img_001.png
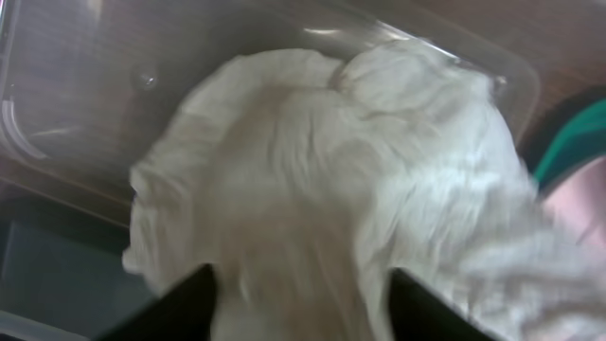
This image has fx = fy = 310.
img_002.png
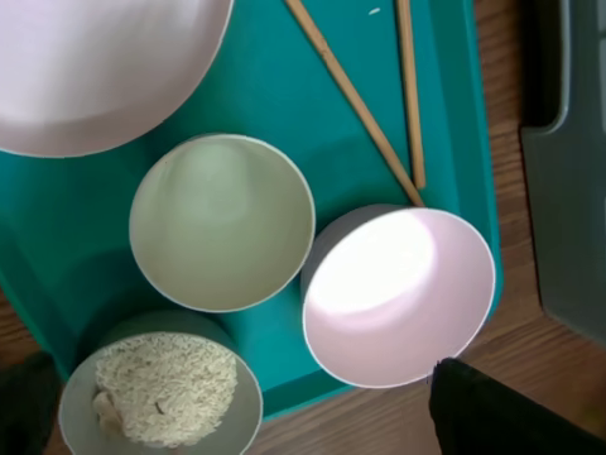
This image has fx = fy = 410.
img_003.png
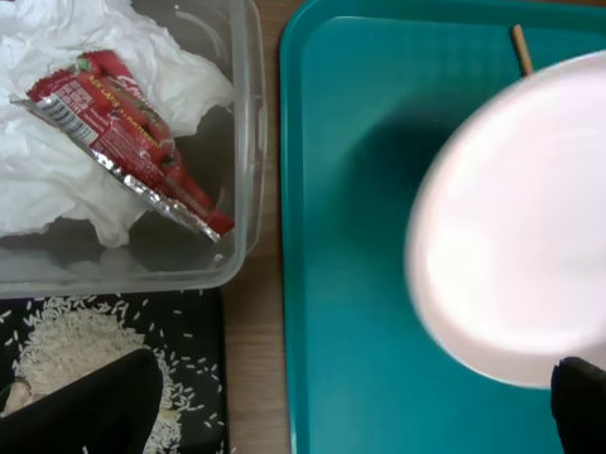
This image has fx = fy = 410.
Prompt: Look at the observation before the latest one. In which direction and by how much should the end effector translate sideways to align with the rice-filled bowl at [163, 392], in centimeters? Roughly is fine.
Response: left by 6 centimeters

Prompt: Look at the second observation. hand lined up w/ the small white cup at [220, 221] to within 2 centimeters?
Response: no

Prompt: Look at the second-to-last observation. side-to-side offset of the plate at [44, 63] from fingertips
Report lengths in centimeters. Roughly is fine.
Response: left by 10 centimeters

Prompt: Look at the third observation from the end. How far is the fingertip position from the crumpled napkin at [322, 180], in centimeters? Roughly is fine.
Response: about 4 centimeters

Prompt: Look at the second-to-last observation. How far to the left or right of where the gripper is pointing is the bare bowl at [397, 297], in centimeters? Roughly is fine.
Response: right by 11 centimeters

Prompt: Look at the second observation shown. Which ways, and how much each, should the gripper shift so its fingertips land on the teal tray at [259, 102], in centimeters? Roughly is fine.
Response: right by 1 centimeter; up by 3 centimeters; forward by 17 centimeters

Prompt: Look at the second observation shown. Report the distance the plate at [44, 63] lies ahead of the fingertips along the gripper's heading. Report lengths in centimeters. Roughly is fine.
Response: about 15 centimeters

